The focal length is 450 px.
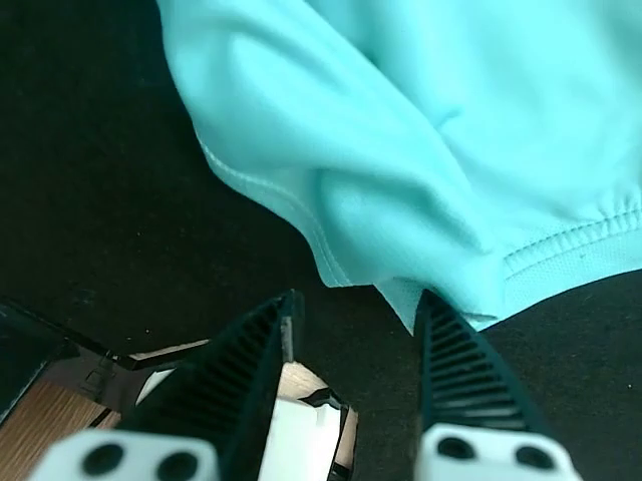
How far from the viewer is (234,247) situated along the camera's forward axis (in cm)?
18.6

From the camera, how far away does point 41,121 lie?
6.40 inches

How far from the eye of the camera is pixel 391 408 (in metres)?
0.230

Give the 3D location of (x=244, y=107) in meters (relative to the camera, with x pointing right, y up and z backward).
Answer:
(-0.024, 0.037, -0.124)

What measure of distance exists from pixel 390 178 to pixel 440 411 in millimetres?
62

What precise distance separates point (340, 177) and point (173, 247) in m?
0.092

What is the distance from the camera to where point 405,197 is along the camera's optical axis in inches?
5.01

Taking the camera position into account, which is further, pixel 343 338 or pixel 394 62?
pixel 343 338

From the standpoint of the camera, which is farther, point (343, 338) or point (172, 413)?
point (343, 338)

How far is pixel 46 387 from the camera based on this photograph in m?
0.225

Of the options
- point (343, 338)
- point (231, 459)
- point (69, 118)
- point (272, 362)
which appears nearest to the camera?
point (231, 459)

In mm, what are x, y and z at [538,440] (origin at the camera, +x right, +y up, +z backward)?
(35, -34, -77)

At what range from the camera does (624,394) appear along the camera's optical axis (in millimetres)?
215

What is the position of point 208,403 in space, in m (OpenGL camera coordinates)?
(-0.024, -0.032, -0.090)

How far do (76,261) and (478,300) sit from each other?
0.165 meters

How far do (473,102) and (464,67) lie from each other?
11 millimetres

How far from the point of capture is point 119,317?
0.689 feet

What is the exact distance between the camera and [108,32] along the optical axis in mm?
145

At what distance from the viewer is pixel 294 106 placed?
0.398 ft

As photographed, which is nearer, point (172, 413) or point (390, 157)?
point (172, 413)

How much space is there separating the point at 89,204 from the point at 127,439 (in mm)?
130

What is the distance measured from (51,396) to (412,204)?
0.213m

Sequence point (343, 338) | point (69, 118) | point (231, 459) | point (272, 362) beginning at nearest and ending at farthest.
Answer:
1. point (231, 459)
2. point (272, 362)
3. point (69, 118)
4. point (343, 338)
